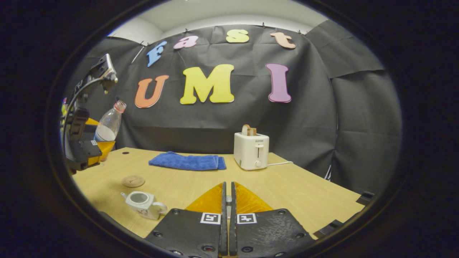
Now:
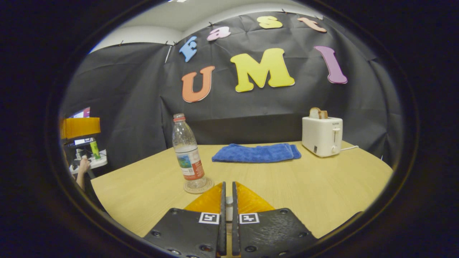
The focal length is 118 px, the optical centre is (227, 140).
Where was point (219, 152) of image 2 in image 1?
[156, 157]
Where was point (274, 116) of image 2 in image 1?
[210, 130]
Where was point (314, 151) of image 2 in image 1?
[239, 164]
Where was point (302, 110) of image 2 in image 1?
[236, 126]
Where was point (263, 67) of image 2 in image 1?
[208, 83]
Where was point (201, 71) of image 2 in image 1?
[156, 78]
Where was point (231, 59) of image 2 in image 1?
[184, 71]
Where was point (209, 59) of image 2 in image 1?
[166, 68]
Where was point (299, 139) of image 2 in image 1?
[232, 152]
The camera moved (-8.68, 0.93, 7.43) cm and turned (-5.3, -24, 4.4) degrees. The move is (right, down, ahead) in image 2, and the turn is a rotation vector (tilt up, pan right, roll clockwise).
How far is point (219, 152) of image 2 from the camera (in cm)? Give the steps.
Same point in image 1: (156, 157)
Lens distortion: too large to triangulate
Depth by eye ≈ 58.3 cm
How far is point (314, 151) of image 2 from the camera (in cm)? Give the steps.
Same point in image 1: (239, 164)
Lens distortion: too large to triangulate
Depth by eye ≈ 41.0 cm
